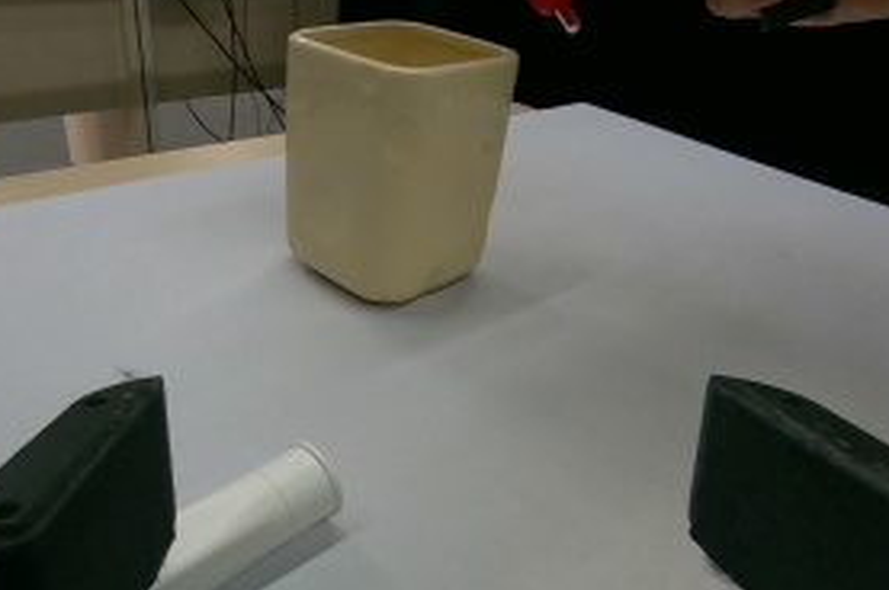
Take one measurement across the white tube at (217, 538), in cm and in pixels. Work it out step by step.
Physical size ≈ 2.3 cm
Endpoints: (196, 505), (239, 572)
Size in pixels = √((239 − 196)² + (572 − 505)²) = 80 px
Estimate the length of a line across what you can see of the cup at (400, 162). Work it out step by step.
Physical size ≈ 9.7 cm
Endpoints: (288, 144), (494, 178)
Size in pixels = √((494 − 288)² + (178 − 144)²) = 209 px
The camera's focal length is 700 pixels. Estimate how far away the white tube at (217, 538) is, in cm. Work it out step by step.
Distance from the camera = focal length × physical size / size in pixels = 700 × 2.3 / 80 = 20.1 cm
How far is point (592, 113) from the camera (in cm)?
66.8
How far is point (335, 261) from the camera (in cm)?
33.4
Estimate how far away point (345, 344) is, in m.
0.31
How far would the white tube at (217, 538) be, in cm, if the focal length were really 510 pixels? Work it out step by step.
Distance from the camera = focal length × physical size / size in pixels = 510 × 2.3 / 80 = 14.7 cm
